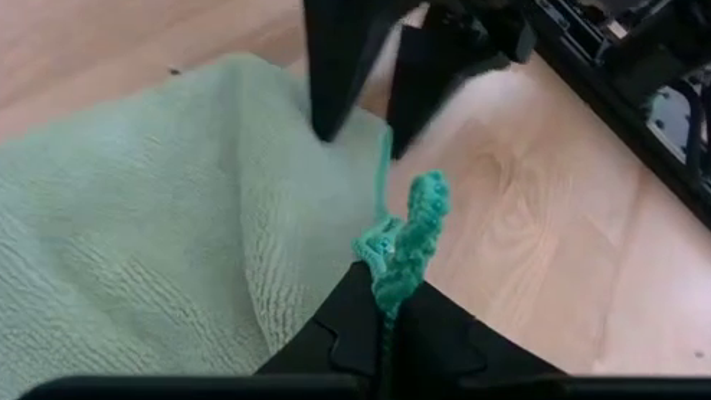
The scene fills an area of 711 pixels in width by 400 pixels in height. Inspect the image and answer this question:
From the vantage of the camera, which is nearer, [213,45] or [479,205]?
[213,45]

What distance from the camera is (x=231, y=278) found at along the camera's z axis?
0.592 ft

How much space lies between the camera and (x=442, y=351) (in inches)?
2.57

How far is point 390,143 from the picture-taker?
0.247 metres

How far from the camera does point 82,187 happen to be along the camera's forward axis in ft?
0.547

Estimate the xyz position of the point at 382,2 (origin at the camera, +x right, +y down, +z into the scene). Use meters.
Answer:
(0.010, -0.073, 0.172)

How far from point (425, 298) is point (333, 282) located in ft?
0.368

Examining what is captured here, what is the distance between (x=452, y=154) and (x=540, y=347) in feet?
0.383

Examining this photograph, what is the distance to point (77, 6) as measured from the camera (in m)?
0.199

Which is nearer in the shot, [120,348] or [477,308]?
[120,348]

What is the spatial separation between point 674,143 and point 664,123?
18 millimetres

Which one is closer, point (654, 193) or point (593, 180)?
point (593, 180)

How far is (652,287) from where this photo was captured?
332 millimetres

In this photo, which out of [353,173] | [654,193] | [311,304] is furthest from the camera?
[654,193]

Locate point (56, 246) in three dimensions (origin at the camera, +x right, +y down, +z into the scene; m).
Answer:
(-0.102, 0.016, 0.154)

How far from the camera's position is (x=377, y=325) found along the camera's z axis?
0.077 meters

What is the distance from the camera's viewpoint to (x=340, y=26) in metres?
0.181

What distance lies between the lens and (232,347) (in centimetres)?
16.9

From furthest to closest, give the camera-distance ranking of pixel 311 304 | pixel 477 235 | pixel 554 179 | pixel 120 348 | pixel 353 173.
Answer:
1. pixel 554 179
2. pixel 477 235
3. pixel 353 173
4. pixel 311 304
5. pixel 120 348

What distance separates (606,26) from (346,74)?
1.026ft

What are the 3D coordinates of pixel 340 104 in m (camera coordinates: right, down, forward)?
(-0.007, -0.041, 0.201)

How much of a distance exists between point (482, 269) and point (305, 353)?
0.677 ft

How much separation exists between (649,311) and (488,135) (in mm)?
157
